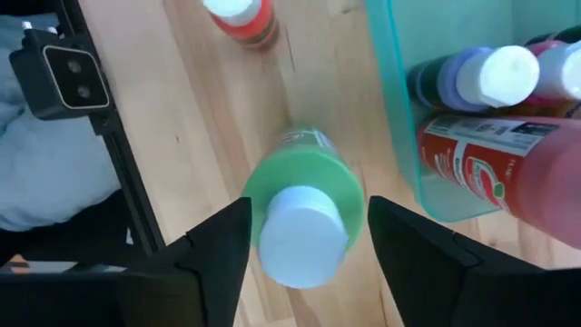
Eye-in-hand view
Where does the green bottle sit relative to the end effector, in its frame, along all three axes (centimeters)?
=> 0.6 centimeters to the left, 1.2 centimeters up, 0.6 centimeters back
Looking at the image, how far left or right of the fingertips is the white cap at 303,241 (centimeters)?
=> 0.6 centimeters to the left
